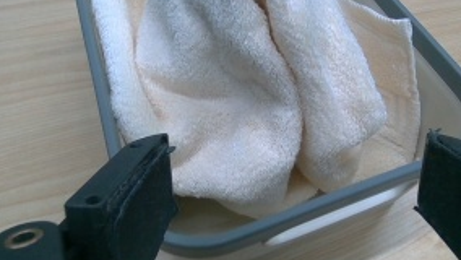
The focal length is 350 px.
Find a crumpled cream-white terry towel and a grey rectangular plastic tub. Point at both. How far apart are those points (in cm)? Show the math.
Crumpled cream-white terry towel: at (241, 62), depth ≈ 16.8 cm
Grey rectangular plastic tub: at (447, 78), depth ≈ 20.7 cm
Difference across the image ≈ 12.0 cm
Depth difference = 20.7 - 16.8 = 3.9 cm
Straight-line distance = √(difference across the image² + depth difference²) = √(12.0² + 3.9²) = 12.6 cm
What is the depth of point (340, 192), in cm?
15.1
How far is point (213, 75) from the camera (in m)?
0.19
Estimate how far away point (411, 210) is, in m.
0.24
